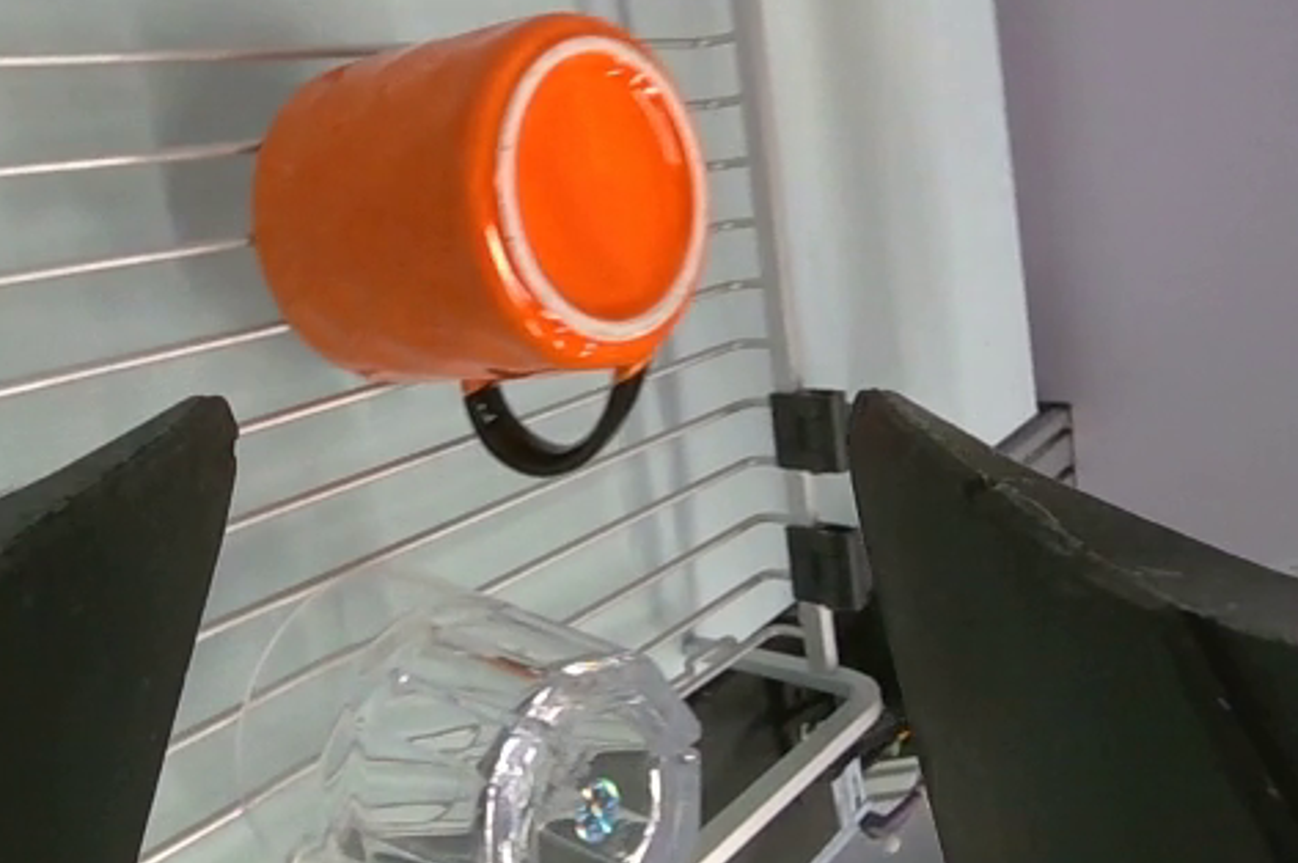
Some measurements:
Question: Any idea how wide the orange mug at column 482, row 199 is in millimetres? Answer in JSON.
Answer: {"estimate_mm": 112}

